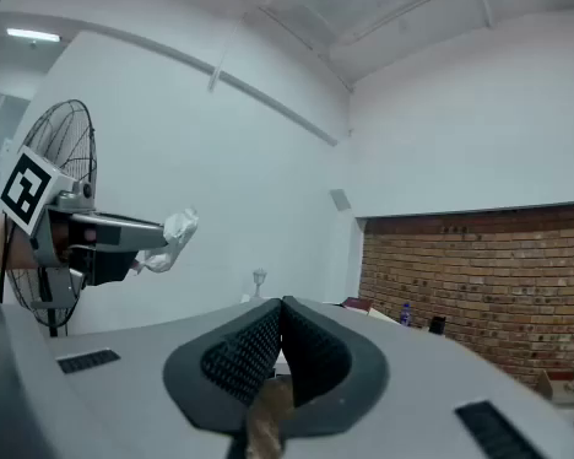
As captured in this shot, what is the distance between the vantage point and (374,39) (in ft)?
4.507

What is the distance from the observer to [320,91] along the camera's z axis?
5.651 feet

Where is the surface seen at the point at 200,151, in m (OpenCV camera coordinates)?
(-0.578, -0.509, 1.088)

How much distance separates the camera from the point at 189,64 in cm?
94.7

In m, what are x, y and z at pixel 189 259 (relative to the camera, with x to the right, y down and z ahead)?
(-0.610, 0.202, 1.090)

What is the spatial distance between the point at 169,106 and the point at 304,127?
122.3 cm

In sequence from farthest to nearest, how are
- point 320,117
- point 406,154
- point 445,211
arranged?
point 320,117
point 406,154
point 445,211

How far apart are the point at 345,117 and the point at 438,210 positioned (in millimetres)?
1534

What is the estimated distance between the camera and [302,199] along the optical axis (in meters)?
1.645

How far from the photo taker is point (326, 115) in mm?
1769

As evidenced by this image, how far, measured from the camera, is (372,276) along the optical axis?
5.948ft

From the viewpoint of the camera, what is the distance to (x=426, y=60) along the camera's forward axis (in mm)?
1261

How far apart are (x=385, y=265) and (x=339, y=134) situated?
149.2 cm

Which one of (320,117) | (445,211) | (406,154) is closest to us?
(445,211)

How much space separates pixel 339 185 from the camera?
179.6 centimetres

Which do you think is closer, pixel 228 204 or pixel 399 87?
pixel 228 204

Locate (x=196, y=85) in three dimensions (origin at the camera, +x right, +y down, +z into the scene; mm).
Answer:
(-655, -1028, 1010)

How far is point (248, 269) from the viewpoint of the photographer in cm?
134.6

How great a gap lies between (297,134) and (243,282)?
1.377 m

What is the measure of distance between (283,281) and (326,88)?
7.062 feet

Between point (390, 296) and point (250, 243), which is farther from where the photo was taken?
point (390, 296)

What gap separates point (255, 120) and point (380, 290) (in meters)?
1.927

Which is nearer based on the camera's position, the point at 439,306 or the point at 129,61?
the point at 129,61
